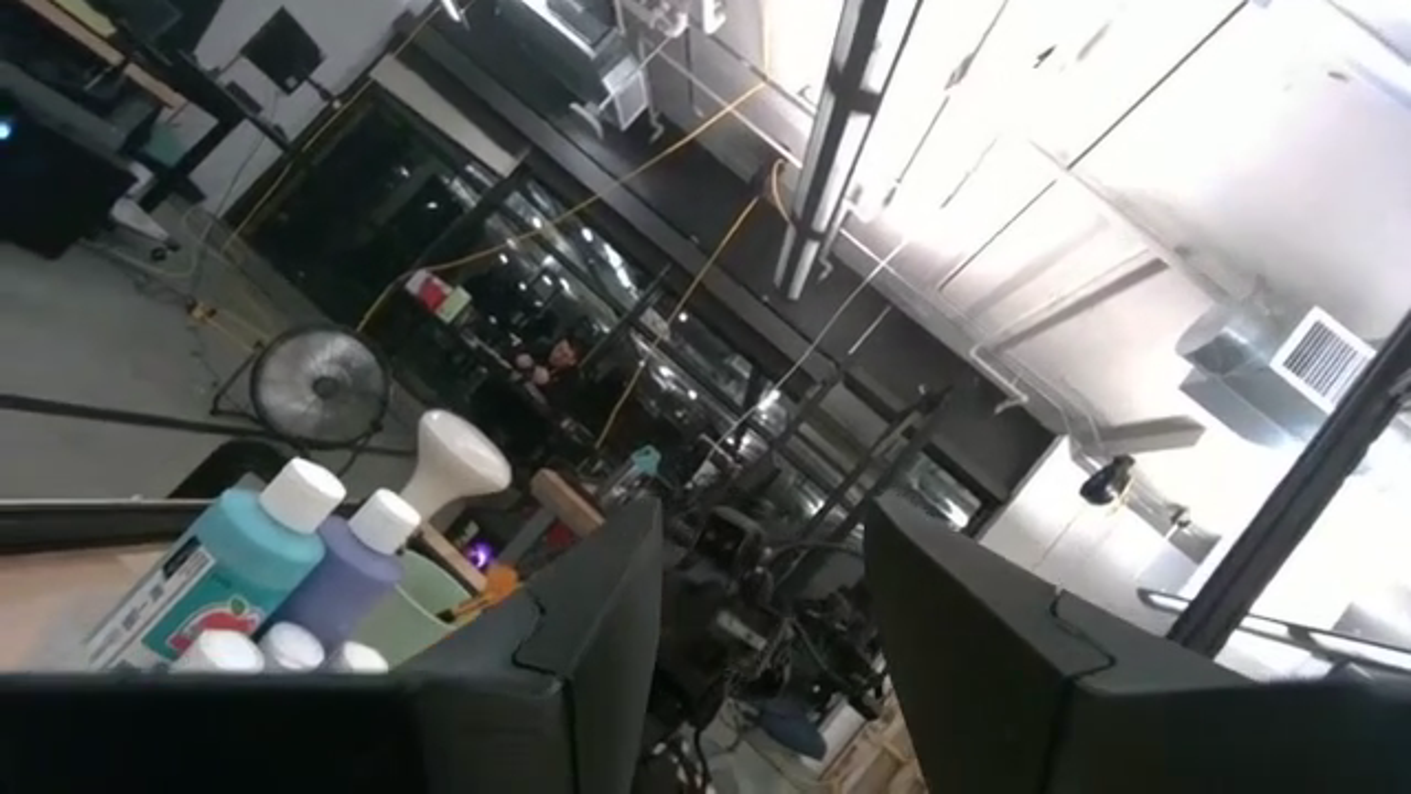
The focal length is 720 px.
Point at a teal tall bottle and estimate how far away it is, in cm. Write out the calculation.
Pixel: (248, 552)
Opposite edges: (179, 541), (263, 619)
Size in the image = √((263 - 179)² + (619 - 541)²) = 115 px
Real size ≈ 4.6 cm
Depth = focal length · real size / size in the image = 720 · 4.6 / 115 = 28.8 cm
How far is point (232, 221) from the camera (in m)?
4.44
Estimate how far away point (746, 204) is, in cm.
486.0
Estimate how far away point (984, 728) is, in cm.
7.1
